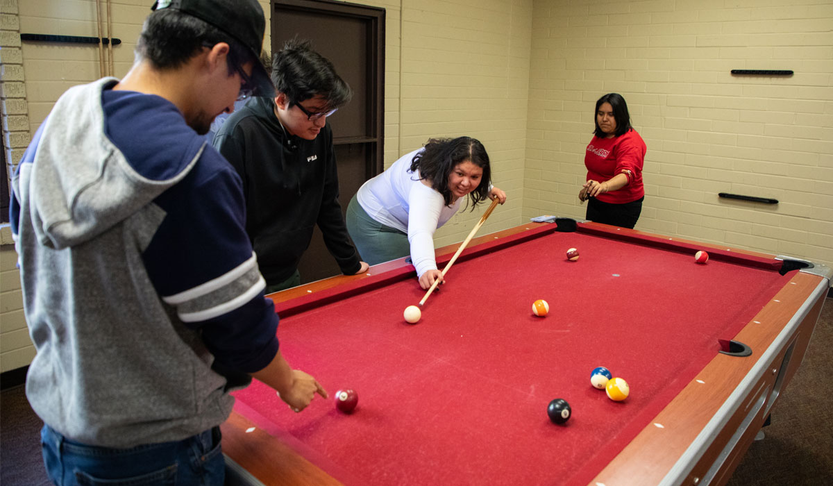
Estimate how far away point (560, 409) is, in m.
1.38
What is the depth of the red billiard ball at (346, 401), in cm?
138.8
